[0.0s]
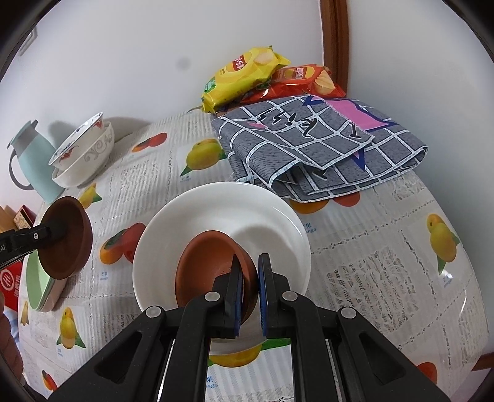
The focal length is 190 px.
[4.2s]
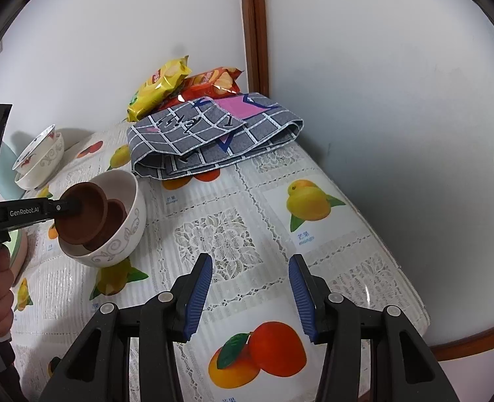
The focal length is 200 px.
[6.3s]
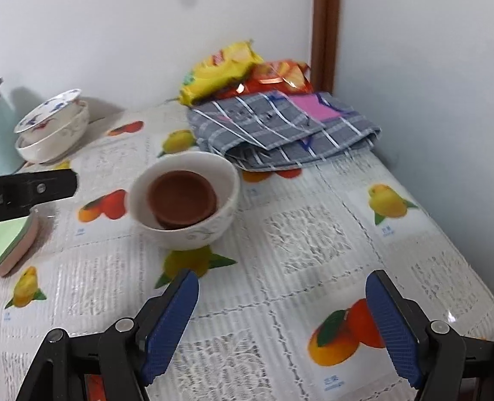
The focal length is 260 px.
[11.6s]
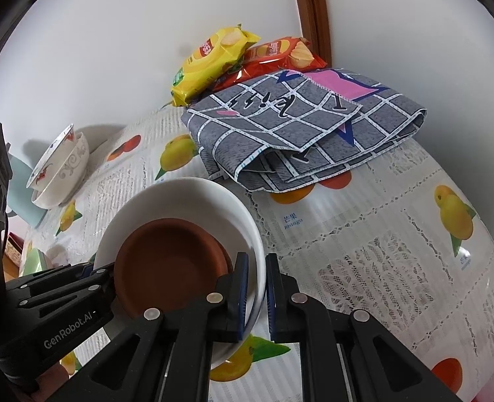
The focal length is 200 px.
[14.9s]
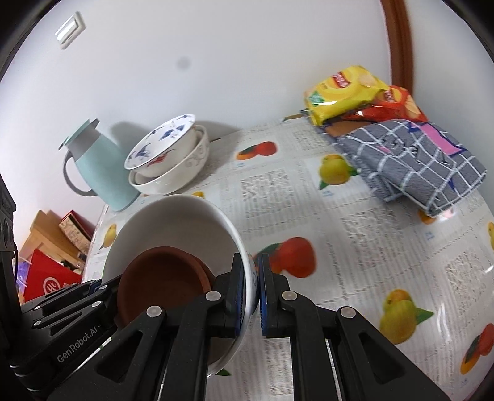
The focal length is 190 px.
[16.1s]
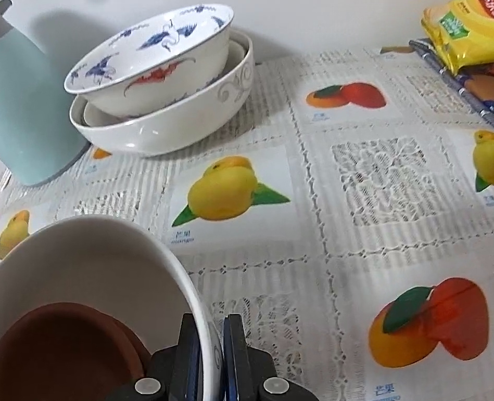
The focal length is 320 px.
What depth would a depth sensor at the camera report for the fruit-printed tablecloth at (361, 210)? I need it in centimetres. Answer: ~22.0 centimeters
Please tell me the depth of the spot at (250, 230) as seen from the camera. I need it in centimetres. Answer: ~22.6 centimeters
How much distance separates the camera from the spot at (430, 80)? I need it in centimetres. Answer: ~31.3 centimeters
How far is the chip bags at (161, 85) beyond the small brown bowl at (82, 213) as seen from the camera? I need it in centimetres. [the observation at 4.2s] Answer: ~18.9 centimeters
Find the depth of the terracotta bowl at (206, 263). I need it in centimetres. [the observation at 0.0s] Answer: ~12.4 centimeters
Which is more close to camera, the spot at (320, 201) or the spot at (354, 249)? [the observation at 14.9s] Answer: the spot at (354, 249)
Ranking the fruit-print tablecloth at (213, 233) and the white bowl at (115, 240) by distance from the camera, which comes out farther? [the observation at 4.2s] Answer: the fruit-print tablecloth
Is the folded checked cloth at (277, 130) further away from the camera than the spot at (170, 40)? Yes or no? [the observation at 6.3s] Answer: no
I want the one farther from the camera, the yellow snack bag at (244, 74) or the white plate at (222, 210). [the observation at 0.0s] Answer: the yellow snack bag
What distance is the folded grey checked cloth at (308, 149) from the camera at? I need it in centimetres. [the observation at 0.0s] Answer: ~19.9 centimeters
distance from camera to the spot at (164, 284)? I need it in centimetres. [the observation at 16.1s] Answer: ~11.9 centimeters
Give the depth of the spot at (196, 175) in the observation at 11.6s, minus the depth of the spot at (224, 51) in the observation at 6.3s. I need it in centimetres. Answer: -25.8 centimeters
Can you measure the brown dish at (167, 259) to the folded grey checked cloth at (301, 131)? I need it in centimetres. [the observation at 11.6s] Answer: ~15.9 centimeters
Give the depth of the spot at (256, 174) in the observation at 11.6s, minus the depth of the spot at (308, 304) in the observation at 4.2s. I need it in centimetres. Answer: 9.7 centimeters
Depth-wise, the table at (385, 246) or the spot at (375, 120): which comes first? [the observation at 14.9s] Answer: the table at (385, 246)
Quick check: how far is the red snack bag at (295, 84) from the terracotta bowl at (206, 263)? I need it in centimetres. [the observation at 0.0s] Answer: ~33.1 centimeters
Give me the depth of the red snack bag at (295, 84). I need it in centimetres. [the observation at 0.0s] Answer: ~28.4 centimeters
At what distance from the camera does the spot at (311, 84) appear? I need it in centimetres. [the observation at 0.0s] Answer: ~27.3 centimeters
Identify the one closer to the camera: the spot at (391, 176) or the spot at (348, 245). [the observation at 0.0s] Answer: the spot at (348, 245)
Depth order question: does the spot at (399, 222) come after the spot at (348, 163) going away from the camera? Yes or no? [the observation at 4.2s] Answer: no
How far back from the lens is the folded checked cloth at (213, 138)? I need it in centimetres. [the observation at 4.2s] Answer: ~27.5 centimeters
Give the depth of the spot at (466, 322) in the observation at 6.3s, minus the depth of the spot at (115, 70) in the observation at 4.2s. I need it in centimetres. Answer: -20.4 centimeters
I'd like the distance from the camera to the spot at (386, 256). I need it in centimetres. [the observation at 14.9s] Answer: ~18.2 centimeters
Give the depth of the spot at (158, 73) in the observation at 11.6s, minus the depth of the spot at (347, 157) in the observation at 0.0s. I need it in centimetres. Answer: 16.2 centimeters
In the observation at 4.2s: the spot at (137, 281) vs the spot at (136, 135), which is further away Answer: the spot at (136, 135)
